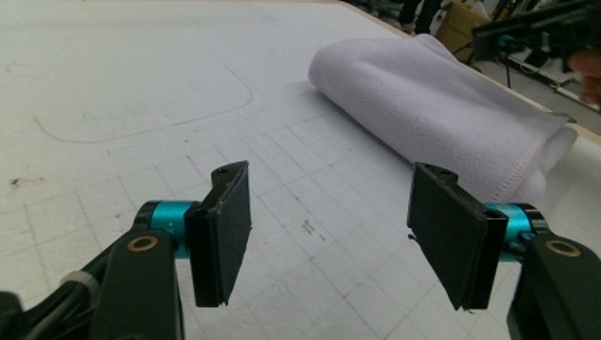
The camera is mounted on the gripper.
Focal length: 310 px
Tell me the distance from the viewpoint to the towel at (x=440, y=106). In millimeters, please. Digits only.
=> 231
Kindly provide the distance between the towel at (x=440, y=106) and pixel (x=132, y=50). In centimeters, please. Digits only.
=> 25.8
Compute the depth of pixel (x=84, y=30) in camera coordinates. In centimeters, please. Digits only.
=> 27.0
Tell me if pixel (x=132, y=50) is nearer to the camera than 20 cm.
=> Nope
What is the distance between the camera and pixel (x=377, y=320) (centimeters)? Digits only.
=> 14.0
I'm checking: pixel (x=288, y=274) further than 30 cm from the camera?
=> Nope
